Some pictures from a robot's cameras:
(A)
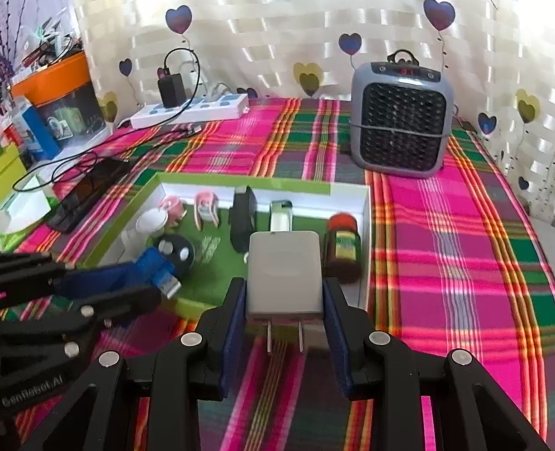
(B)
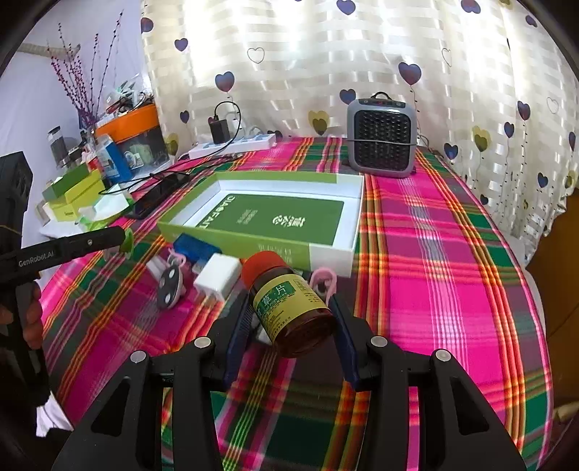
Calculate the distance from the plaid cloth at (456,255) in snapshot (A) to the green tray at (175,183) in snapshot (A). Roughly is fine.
about 0.31 m
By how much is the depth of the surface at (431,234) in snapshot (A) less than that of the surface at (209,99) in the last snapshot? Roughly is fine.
0.31 m
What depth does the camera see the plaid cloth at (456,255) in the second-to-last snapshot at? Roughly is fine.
about 0.22 m
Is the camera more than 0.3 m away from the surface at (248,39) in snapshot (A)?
yes
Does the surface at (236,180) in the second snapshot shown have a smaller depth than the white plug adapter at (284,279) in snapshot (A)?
no
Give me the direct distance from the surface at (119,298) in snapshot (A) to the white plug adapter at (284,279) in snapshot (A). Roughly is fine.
about 0.09 m
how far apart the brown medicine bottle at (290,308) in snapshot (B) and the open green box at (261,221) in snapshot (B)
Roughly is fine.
about 0.20 m
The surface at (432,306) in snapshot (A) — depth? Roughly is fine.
about 0.19 m
